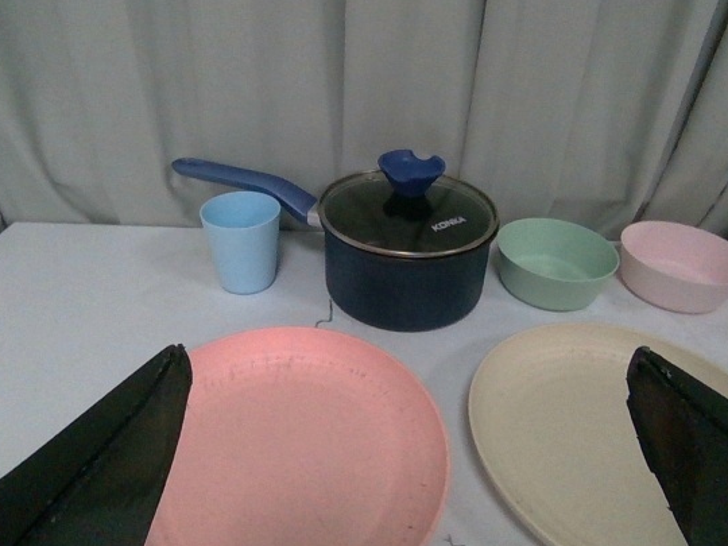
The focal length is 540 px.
### How wide does the light blue cup measure? Report lengths in inches.
2.5

### Tell me the distance between the light blue cup at pixel column 228, row 215 and the cream plate at pixel column 554, row 434. Report lengths in inches.
14.1

### wondering how long the light blue cup is
Report lengths in inches.
4.1

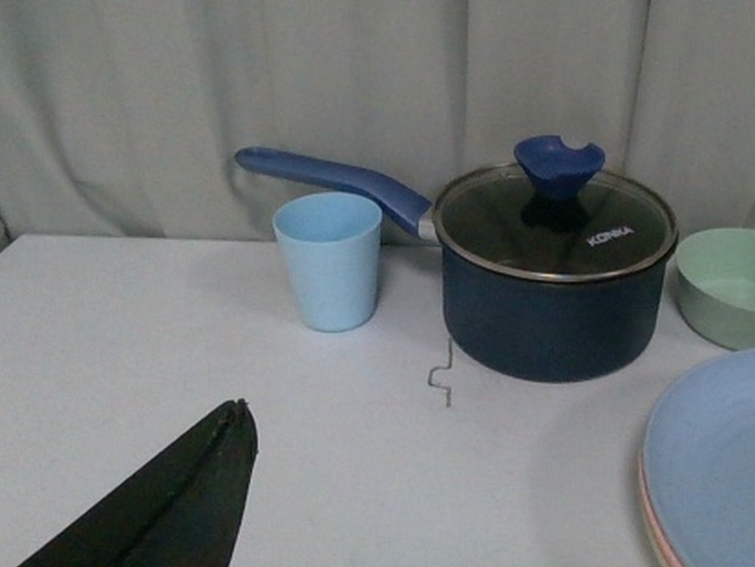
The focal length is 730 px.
### Tell me the distance between the light blue plate at pixel column 746, row 452 and the light blue cup at pixel column 328, row 293. Report lengths in inches.
11.6

